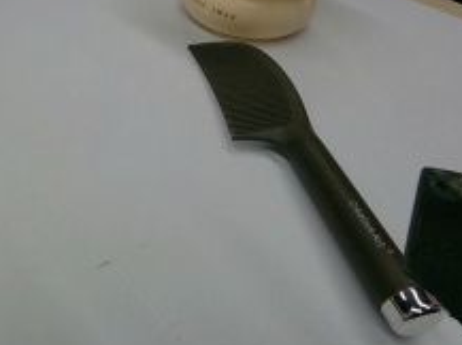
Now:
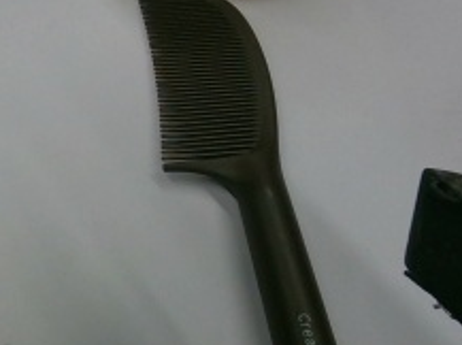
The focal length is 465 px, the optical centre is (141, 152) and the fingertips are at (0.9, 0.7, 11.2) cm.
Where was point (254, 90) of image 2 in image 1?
[284, 91]
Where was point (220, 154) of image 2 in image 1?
[269, 125]
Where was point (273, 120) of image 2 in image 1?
[302, 107]
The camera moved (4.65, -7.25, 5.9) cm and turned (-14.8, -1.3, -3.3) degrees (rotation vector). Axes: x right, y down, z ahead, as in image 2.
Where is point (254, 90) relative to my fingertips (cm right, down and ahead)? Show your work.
In image 1: (284, 91)
Lens distortion: small
Without the rotation = (284, 91) rotated by (14.8, 1.3, 3.3) degrees = (313, -30)
Disparity in y = -30 − 90 = -120 px
Pixels from centre = -30 − 152 = -182 px
Depth = (focal length × move down − pixels from centre × move ahead) ÷ disparity = (465 × (-7.25) − (-182) × 5.9) ÷ (-120) = (-3371.25 − (-1073.8)) ÷ (-120) = -2297.45 ÷ (-120) = 19.1 cm
Right of the camera = (x − centre x) × depth ÷ focal length = (254 − 141) × 19.1 ÷ 465 = 4.6 cm
Down from the camera = (y − centre y) × depth ÷ focal length = (90 − 152) × 19.1 ÷ 465 = -2.5 cm
Offset = (right, down, depth) − fingertips = (4.6, -2.5, 19.1) − (0.9, 0.7, 11.2) = (3.7, -3.2, 7.9) cm
Between the fingers? no
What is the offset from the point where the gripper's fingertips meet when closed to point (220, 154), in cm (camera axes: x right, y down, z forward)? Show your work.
In image 1: (269, 125)
Lens distortion: small
Without the rotation = (269, 125) rotated by (14.8, 1.3, 3.3) degrees = (292, 8)
Disparity in y = 8 − 154 = -146 px
Pixels from centre = 8 − 152 = -144 px
Depth = (focal length × move down − pixels from centre × move ahead) ÷ disparity = (465 × (-7.25) − (-144) × 5.9) ÷ (-146) = (-3371.25 − (-849.6)) ÷ (-146) = -2521.65 ÷ (-146) = 17.3 cm
Right of the camera = (x − centre x) × depth ÷ focal length = (220 − 141) × 17.3 ÷ 465 = 2.9 cm
Down from the camera = (y − centre y) × depth ÷ focal length = (154 − 152) × 17.3 ÷ 465 = 0.1 cm
Offset = (right, down, depth) − fingertips = (2.9, 0.1, 17.3) − (0.9, 0.7, 11.2) = (2.0, -0.6, 6.1) cm
Between the fingers? no
